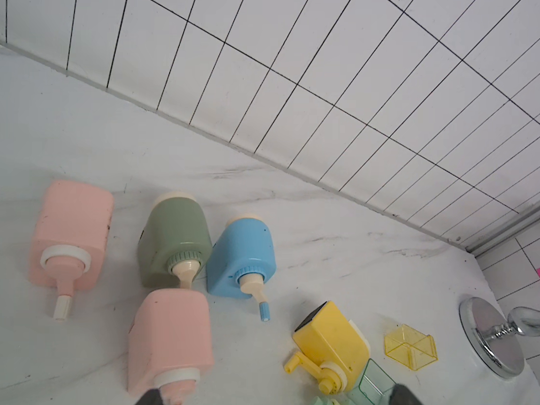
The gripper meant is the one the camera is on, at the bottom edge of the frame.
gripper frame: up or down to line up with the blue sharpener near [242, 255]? down
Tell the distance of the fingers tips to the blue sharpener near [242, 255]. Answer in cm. 24.6cm
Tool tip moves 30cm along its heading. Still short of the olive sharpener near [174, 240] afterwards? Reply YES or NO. NO
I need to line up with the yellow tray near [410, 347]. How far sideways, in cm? 20.8cm right
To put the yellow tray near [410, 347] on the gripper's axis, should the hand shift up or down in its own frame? down
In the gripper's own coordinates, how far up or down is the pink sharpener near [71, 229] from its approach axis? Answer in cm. 4.0cm down
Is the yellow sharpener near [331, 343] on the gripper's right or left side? right
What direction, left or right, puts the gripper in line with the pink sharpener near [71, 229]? left
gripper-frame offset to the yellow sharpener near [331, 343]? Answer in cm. 7.9cm right; 20.9cm down; 21.5cm forward
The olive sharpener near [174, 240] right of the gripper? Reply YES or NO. NO
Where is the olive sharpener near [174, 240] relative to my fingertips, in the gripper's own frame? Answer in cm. 8.2cm left; 7.0cm down; 20.0cm forward
